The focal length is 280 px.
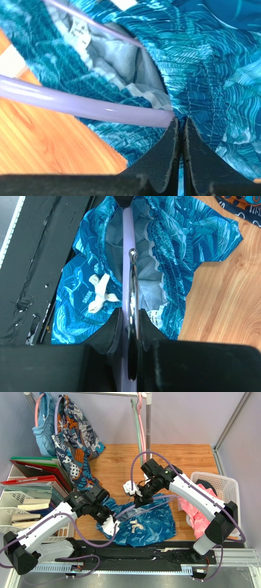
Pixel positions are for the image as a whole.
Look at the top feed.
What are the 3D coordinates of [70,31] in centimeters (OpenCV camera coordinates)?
(-5.4, -6.2, 27.7)

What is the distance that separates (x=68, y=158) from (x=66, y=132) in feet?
0.138

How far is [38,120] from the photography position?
17.33 inches

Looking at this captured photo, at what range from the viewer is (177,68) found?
0.158 metres

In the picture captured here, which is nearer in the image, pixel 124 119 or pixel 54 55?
pixel 124 119

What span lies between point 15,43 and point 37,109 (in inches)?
6.67

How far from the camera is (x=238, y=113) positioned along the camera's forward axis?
176 millimetres

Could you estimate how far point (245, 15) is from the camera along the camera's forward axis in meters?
0.185

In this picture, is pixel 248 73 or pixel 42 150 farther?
pixel 42 150

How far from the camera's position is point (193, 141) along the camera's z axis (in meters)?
0.108

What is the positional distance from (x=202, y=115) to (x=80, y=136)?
273 mm

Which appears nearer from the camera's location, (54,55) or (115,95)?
(115,95)

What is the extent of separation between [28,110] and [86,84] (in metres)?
0.210

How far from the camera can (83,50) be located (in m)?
0.275

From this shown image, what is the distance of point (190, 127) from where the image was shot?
127 millimetres

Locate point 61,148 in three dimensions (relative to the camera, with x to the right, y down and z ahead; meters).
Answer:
(-0.096, 0.073, 0.437)

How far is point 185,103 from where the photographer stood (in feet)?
0.512
